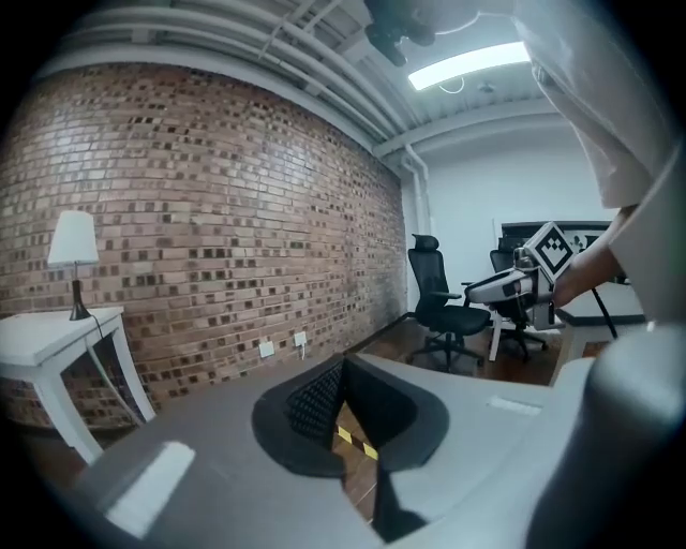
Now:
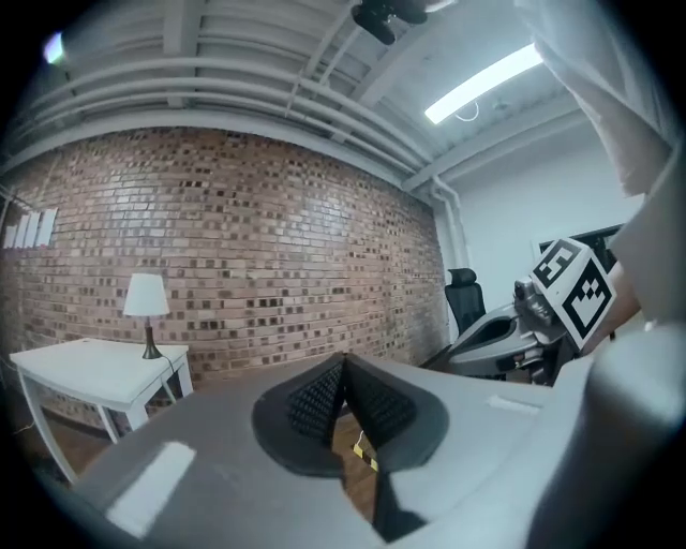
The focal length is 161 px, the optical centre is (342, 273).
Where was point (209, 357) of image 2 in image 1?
[147, 320]
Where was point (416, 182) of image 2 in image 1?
[387, 149]
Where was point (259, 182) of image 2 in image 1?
[217, 121]
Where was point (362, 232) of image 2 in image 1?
[327, 187]
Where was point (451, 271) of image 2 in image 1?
[415, 236]
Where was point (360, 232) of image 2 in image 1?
[325, 186]
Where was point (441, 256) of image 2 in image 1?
[404, 226]
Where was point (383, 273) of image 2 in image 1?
[346, 233]
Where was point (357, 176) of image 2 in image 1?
[326, 130]
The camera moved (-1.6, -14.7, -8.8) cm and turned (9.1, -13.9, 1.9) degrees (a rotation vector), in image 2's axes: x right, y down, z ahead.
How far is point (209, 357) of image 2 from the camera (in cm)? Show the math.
Same point in image 1: (147, 320)
Lens distortion: too large to triangulate
Estimated depth: about 72.2 cm
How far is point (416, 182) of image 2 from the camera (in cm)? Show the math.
Same point in image 1: (387, 149)
Lens distortion: too large to triangulate
Estimated depth: about 190.0 cm
